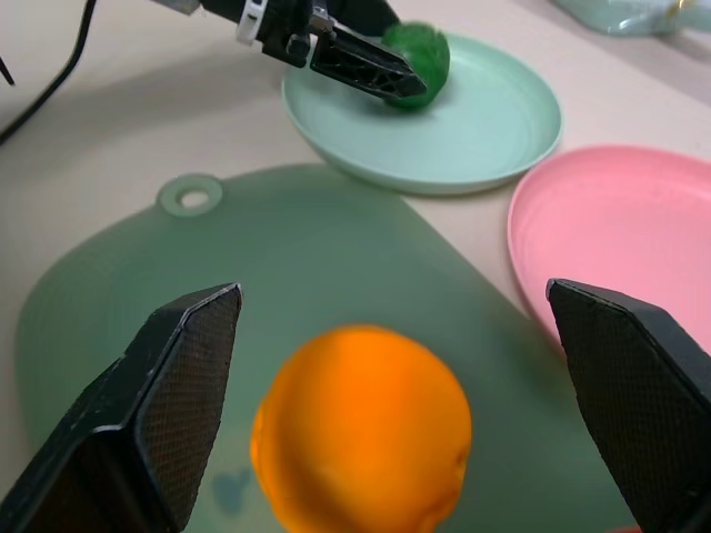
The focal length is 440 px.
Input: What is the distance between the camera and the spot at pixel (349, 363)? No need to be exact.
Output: 6 in.
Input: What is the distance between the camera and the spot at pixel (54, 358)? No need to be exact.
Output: 8 in.
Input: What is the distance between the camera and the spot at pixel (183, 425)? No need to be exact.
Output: 3 in.
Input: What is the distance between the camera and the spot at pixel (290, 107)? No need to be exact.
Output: 12 in.
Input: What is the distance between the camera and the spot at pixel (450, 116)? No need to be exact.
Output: 13 in.
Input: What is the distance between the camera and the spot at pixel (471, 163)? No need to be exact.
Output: 12 in.
